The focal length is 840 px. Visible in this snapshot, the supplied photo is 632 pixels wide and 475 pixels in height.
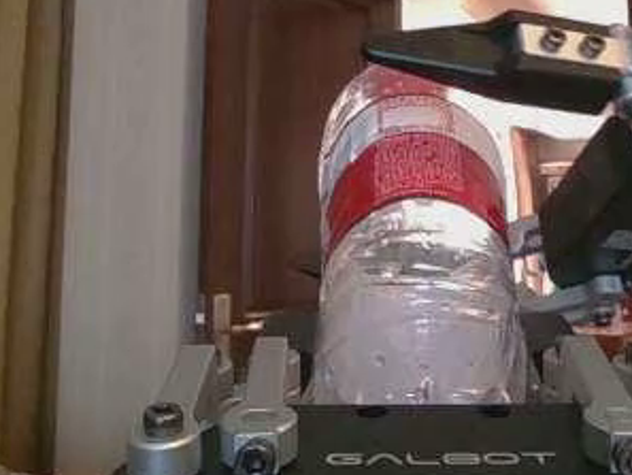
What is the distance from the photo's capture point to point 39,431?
2.855 m

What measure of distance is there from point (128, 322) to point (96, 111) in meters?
0.602

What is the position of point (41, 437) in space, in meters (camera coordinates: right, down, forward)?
(-0.886, 0.641, 2.869)

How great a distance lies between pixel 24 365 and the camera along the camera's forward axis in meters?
2.824

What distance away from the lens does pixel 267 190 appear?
2300 millimetres

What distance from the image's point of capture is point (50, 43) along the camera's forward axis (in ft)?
9.470

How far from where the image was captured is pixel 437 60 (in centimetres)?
20.0

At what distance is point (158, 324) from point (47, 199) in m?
0.874

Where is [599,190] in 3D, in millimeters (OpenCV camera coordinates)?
(78, -13, 227)

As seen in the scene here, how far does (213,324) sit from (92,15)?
0.987 meters

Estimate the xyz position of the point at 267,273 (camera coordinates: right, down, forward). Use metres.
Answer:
(-0.129, 0.093, 2.297)

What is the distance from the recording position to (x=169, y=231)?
88.41 inches

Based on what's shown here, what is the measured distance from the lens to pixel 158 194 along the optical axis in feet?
7.438

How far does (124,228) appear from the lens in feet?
7.629

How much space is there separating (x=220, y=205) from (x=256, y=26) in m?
0.507

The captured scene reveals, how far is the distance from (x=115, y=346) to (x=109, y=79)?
28.95 inches

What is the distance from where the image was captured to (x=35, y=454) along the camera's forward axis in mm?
2865
